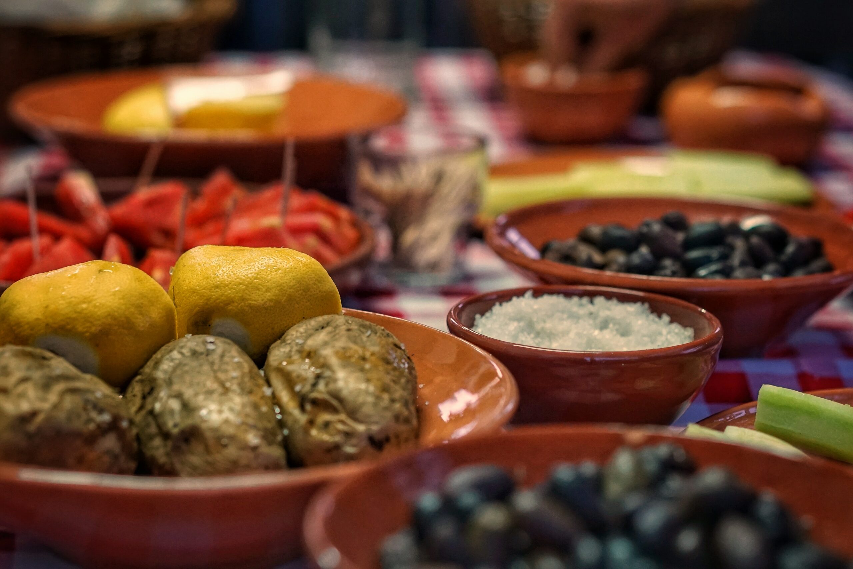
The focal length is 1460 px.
what depth is the drinking glass seen at (420, 199) at
Roughly is fine. Reply in plain English.
The camera sees the drinking glass seen at (420, 199) at a depth of 0.78 m.
what depth is the yellow lemon seen at (249, 293) at
Roughly is fine. Reply in plain English.
The camera sees the yellow lemon seen at (249, 293) at a depth of 0.54 m.
what depth is the spot at (253, 312) at
Roughly is fine. Reply in plain English.
The camera sees the spot at (253, 312) at a depth of 0.54 m.
what depth is the spot at (144, 0) at
Roughly is fine. Reply in plain English.
The camera sees the spot at (144, 0) at a depth of 1.16 m.
what depth is the spot at (602, 368) at
Roughly is fine. Reply in plain English.
The camera sees the spot at (602, 368) at a depth of 0.55 m.
what depth is the spot at (560, 450) at
Roughly is fine. Reply in plain English.
The camera sees the spot at (560, 450) at a depth of 0.48 m.
What is the direct line distance between the drinking glass seen at (420, 199) and the yellow lemon seen at (249, 293)? Roughly is fine. Reply in plain English.
The actual distance between the drinking glass seen at (420, 199) and the yellow lemon seen at (249, 293) is close to 0.25 m.
